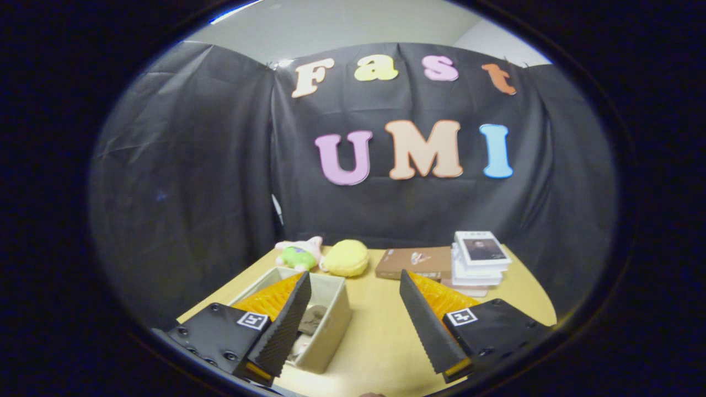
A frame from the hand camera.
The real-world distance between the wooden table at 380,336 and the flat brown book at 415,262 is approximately 32 cm.
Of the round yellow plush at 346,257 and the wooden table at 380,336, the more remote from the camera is the round yellow plush.
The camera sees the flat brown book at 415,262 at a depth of 57 cm.
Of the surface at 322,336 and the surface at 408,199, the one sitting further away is the surface at 408,199.
